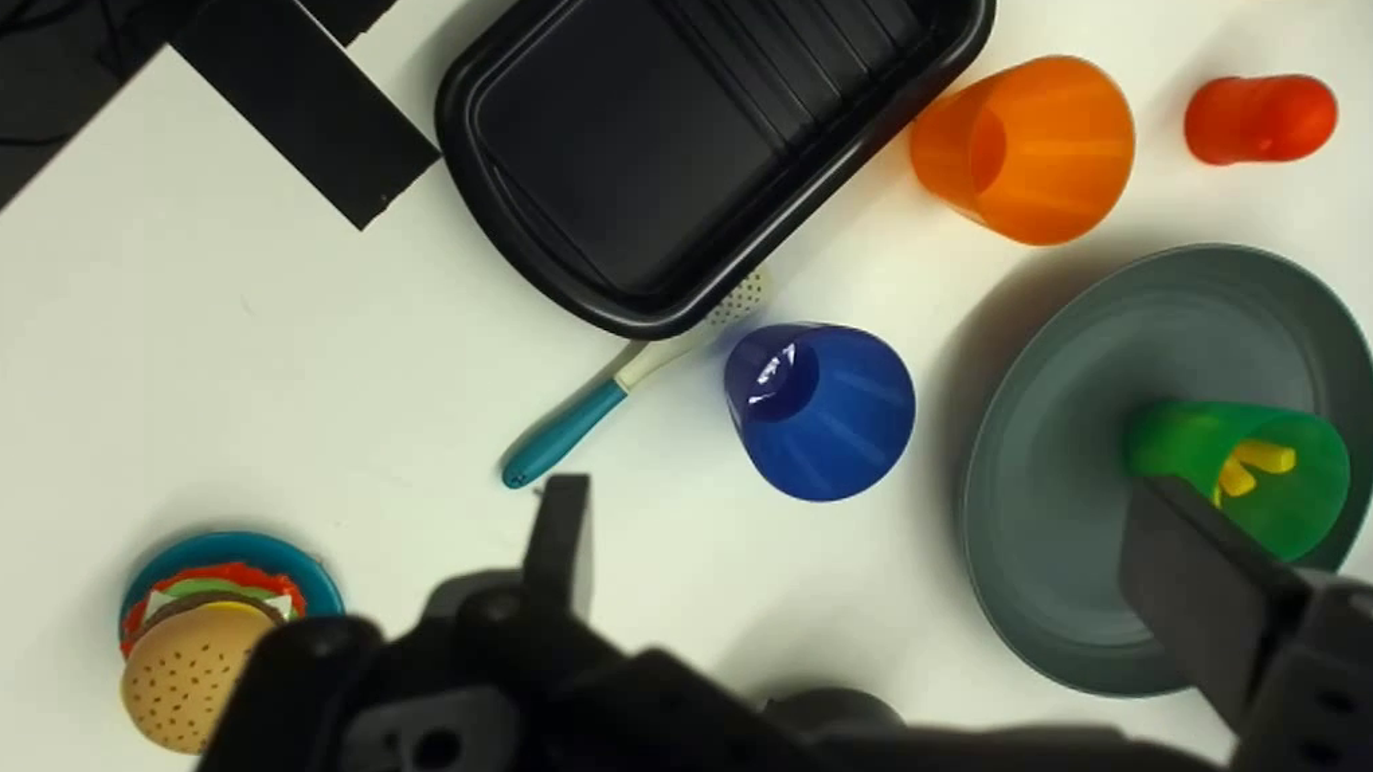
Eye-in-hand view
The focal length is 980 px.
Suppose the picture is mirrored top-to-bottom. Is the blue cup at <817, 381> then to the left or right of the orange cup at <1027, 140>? left
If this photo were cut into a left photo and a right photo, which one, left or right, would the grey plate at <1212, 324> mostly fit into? right
